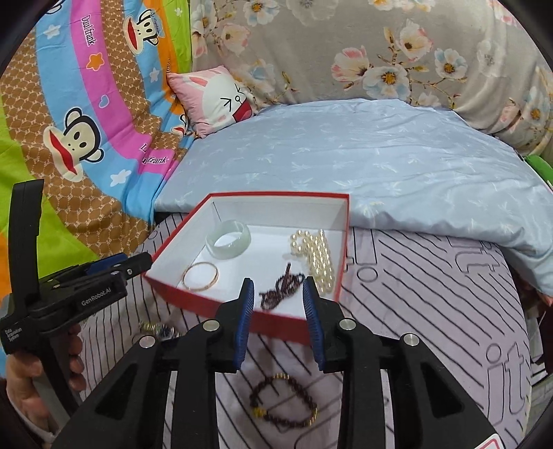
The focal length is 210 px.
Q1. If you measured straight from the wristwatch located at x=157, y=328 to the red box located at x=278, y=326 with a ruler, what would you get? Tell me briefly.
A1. Estimated: 159 millimeters.

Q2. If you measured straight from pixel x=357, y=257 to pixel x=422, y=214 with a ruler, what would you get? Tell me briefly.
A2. Estimated: 123 millimeters.

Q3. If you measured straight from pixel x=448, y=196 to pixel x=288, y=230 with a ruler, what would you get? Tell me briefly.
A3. Estimated: 289 millimeters.

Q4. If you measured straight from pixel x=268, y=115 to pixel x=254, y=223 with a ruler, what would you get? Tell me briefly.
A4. Estimated: 710 millimeters.

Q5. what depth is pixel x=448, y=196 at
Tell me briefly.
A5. Approximately 278 millimeters.

